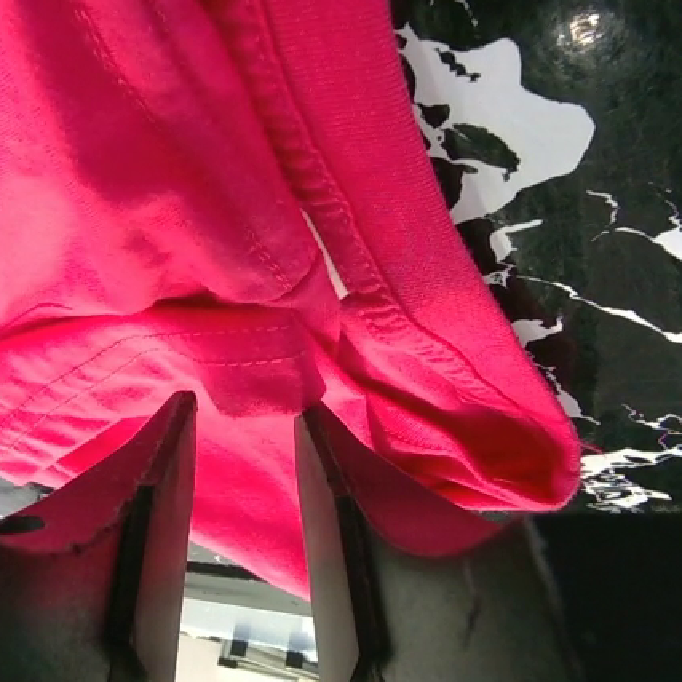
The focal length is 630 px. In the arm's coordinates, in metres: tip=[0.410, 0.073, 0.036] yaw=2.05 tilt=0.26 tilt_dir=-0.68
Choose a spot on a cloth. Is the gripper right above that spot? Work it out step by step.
Cloth: at (90, 91)
Spot straight below the gripper: (243, 404)
Gap right in the image ~ -0.023 m
Gap up in the image ~ 0.080 m
Image right, in the arm's axes = (cos(yaw), sin(yaw)) = (cos(2.05), sin(2.05)) = (-0.461, 0.887)
Image up, in the arm's axes = (-sin(yaw), cos(yaw)) = (-0.887, -0.461)
Move = gap right * image right + gap up * image up = -0.023 * (-0.461, 0.887) + 0.080 * (-0.887, -0.461) = (-0.060, -0.057) m
Goal = tip + move = (0.410, 0.073) + (-0.060, -0.057) = (0.350, 0.016) m
Distance to move = sqrt((-0.060)**2 + (-0.057)**2) = 0.083 m
Lined up (within 0.02 m)? 0.083 >= 0.02, so no
